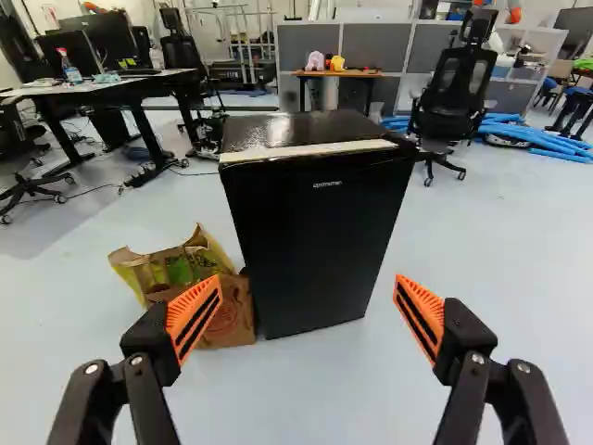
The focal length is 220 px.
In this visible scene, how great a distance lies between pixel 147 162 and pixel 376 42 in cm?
289.6

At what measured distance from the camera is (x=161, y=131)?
3.157 meters

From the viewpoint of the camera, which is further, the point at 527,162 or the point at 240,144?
the point at 527,162

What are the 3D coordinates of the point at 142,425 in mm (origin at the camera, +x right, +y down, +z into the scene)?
(-61, 71, 79)

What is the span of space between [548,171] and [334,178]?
9.430 ft

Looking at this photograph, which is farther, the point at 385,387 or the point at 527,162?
the point at 527,162

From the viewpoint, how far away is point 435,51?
2.531 meters

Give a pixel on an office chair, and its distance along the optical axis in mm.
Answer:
[454,93], 1587 mm

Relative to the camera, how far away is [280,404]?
772 millimetres

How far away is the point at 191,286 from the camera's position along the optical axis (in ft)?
2.619

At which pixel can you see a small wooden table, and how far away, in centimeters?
[334,73], 237.9 centimeters

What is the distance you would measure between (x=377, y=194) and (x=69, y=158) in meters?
3.247

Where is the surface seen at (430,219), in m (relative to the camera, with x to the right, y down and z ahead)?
(0.881, -0.094, 1.563)

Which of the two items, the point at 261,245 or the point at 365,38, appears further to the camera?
the point at 365,38

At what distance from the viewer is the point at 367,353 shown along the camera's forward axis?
89.7 centimetres

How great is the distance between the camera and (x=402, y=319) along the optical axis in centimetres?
100.4

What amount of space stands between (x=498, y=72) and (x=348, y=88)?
177.1 cm

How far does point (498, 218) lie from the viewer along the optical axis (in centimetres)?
156.8

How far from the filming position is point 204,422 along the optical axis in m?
0.734
